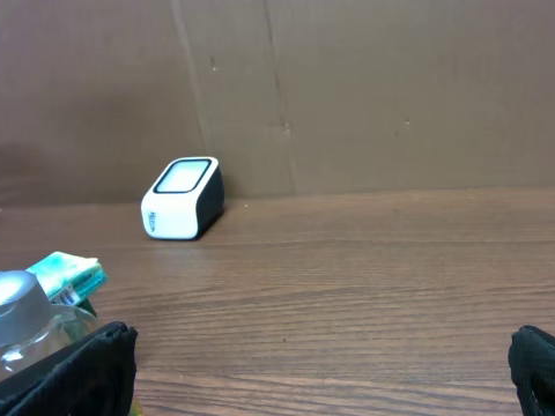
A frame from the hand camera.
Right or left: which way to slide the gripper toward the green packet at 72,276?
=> left
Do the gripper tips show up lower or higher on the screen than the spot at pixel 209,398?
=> higher
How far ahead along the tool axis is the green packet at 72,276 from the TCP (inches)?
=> 6.3 in
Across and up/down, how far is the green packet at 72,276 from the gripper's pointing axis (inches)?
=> left: 7.8 in, then down: 3.7 in
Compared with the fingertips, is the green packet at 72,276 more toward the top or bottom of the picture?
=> top
